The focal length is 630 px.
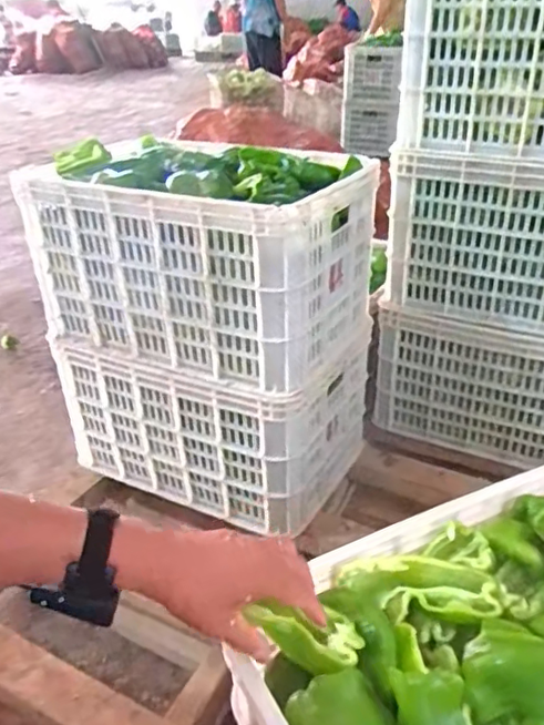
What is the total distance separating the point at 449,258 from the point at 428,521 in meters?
0.58

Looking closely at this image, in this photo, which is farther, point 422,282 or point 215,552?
point 422,282

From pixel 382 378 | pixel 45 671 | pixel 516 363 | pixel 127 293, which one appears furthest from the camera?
pixel 382 378

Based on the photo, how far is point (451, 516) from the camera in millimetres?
725

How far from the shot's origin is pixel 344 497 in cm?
130.7

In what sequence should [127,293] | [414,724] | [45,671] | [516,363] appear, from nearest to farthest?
[414,724], [45,671], [127,293], [516,363]

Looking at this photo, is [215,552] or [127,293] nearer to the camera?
[215,552]

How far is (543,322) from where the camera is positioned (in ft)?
3.59

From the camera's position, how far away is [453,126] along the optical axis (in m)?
1.03

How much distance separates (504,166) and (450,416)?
489mm

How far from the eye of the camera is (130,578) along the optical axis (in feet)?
1.61

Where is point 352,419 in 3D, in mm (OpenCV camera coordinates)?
(159, 112, 1234)

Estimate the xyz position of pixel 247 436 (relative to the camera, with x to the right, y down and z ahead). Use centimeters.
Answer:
(-3.9, 11.9, 101.6)

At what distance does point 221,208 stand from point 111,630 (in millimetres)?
735

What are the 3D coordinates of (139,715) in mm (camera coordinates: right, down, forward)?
(-176, 467, 817)

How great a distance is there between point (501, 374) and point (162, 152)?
731mm

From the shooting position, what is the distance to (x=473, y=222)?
108.3 centimetres

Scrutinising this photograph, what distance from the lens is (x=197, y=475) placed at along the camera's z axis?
3.701ft

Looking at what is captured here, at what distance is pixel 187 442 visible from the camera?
3.599 ft

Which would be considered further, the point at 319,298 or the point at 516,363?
the point at 516,363

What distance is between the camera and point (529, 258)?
1062mm

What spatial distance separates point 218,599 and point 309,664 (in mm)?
106

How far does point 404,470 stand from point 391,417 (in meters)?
0.12
